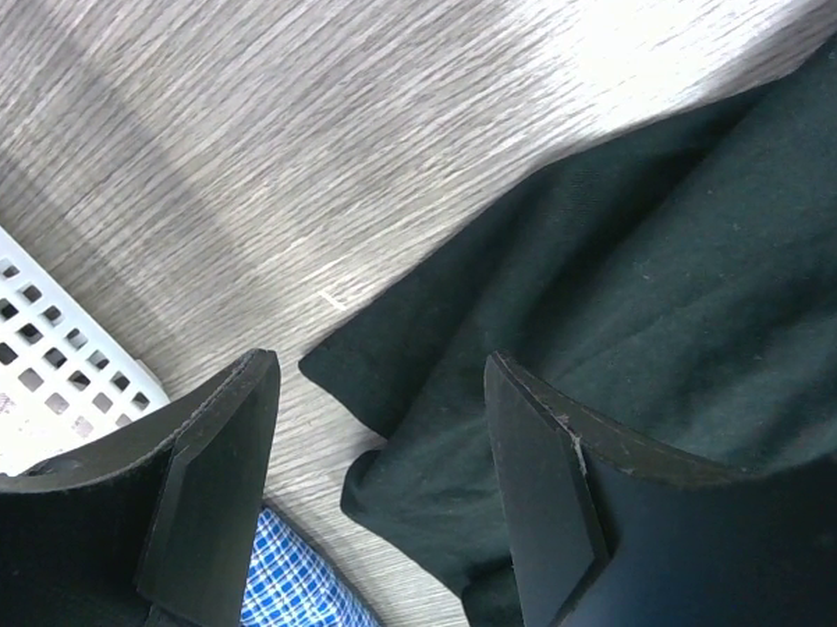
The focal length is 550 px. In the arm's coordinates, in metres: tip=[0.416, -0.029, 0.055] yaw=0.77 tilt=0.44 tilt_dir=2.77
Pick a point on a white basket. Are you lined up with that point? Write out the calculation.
White basket: pixel (39, 382)
Going straight down, the gripper lands at: (403, 298)
Offset right in the image ~ -0.105 m
Offset up in the image ~ -0.015 m
Image right, in the arm's axes = (cos(yaw), sin(yaw)) = (cos(0.77), sin(0.77)) = (0.718, 0.696)
Image up, in the arm's axes = (-sin(yaw), cos(yaw)) = (-0.696, 0.718)
Move = offset right * image right + offset up * image up = -0.105 * (0.718, 0.696) + (-0.015) * (-0.696, 0.718) = (-0.065, -0.084) m
Goal = tip + move = (0.416, -0.029) + (-0.065, -0.084) = (0.351, -0.113) m
Length of the move = sqrt((-0.065)**2 + (-0.084)**2) = 0.106 m
Lined up (within 0.02 m)? 0.106 >= 0.02, so no
